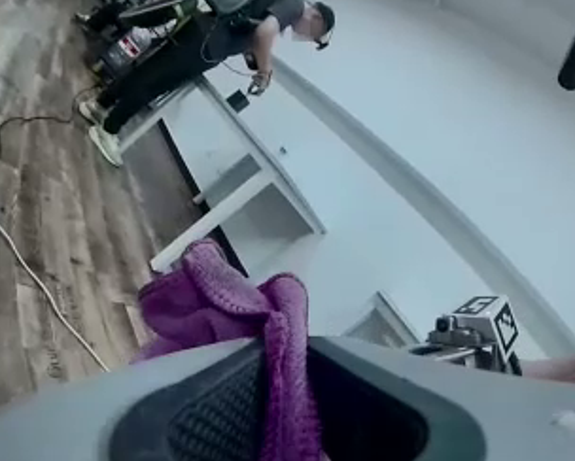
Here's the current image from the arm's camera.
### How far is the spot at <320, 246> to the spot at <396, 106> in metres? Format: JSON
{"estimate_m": 1.20}

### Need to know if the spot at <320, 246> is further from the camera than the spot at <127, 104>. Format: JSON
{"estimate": true}

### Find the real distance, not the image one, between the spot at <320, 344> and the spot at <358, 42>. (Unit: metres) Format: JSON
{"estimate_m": 2.89}

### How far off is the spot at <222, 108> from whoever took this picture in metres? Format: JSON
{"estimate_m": 1.38}

